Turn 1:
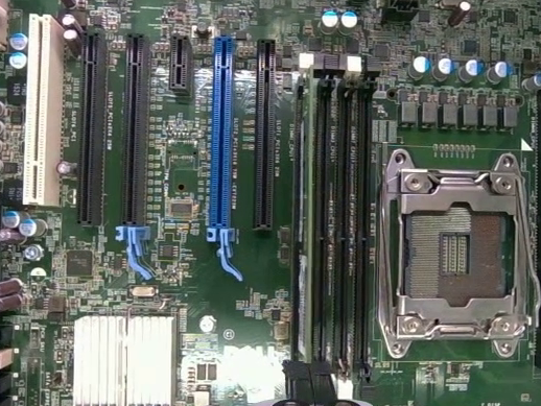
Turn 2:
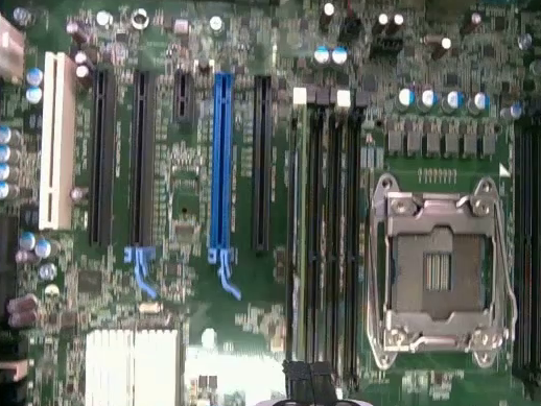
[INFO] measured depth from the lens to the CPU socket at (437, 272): 21.7 cm
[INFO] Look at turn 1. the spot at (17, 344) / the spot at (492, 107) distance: 26.1 cm
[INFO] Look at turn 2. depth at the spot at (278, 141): 22.4 cm
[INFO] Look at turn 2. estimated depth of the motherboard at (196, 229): 21.9 cm
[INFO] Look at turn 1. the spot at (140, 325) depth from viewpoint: 19.3 cm
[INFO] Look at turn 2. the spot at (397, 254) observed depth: 21.7 cm
